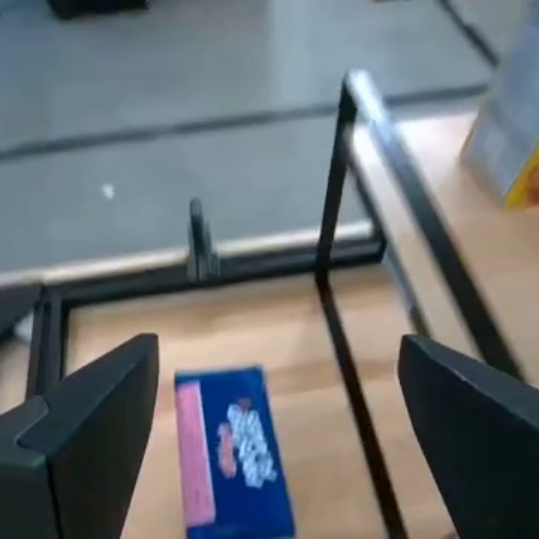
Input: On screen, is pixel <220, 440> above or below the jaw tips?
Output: Below
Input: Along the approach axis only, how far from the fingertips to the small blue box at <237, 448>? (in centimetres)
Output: Approximately 6.5 cm
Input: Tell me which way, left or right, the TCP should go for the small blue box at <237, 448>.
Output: Left
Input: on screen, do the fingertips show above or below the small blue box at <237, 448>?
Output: Above
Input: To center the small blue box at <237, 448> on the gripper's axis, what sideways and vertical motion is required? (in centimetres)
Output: Left 1.2 cm / down 7.9 cm
